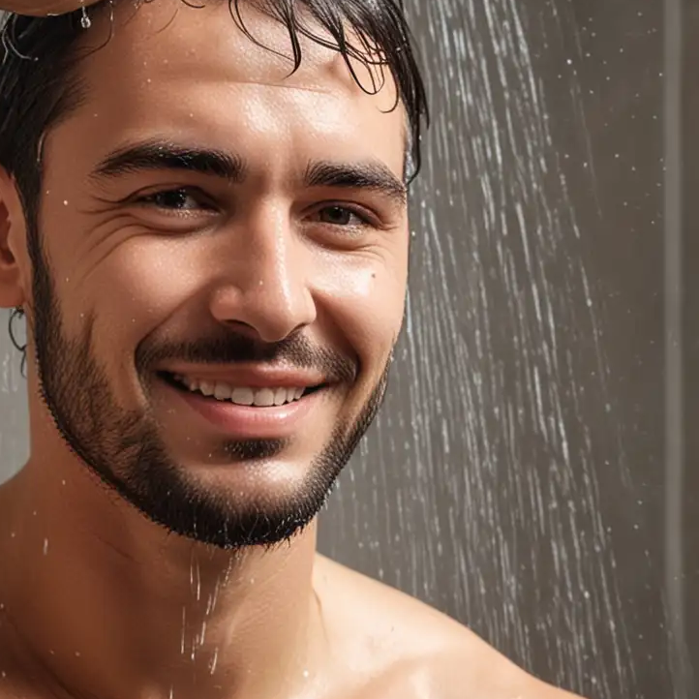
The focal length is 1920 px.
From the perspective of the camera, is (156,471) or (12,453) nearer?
(156,471)

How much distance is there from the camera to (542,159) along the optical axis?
1.87 metres

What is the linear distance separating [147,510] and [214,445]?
52 mm

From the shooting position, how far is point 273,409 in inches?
37.1

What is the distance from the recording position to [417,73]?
108 centimetres

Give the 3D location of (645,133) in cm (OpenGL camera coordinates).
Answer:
(28, 20, -186)

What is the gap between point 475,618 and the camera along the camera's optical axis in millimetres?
1884

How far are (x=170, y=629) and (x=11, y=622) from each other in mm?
86

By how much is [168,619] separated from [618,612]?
96 centimetres

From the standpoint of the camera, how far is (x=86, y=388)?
0.97 meters

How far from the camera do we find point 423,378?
193 cm

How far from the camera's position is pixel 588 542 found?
1.93 m

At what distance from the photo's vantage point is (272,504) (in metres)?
0.96

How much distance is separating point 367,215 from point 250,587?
211 millimetres

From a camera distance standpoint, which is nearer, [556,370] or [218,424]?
[218,424]

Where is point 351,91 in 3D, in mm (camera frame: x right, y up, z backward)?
(1, 131, -986)

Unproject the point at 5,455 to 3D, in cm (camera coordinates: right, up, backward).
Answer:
(-32, -10, -175)

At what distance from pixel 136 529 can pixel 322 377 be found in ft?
0.44

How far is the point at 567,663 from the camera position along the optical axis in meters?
1.93

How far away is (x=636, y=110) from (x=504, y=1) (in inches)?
6.6

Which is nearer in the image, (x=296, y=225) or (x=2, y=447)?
(x=296, y=225)
